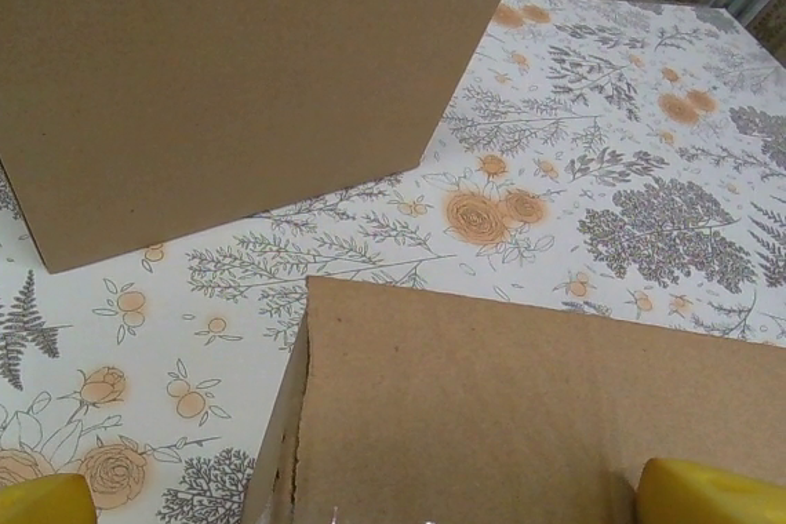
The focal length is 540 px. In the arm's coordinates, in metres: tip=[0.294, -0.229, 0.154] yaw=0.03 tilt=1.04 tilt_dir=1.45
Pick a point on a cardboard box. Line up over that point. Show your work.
Cardboard box: at (166, 104)
Going straight down, the gripper lands at: (359, 495)
Error right in the image ≈ -0.062 m
Error up in the image ≈ 0.156 m
Image right, in the arm's axes = (cos(yaw), sin(yaw)) = (cos(0.03), sin(0.03)) = (1.000, 0.030)
Image up, in the arm's axes = (-sin(yaw), cos(yaw)) = (-0.030, 1.000)
Move = error right × image right + error up × image up = -0.062 × (1.000, 0.030) + 0.156 × (-0.030, 1.000) = (-0.067, 0.154) m
Target = tip + move = (0.294, -0.229) + (-0.067, 0.154) = (0.227, -0.075) m
Distance to move = √((-0.067)² + 0.154²) = 0.168 m
Lined up already (within 0.02 m)? 0.168 ≥ 0.02, so no
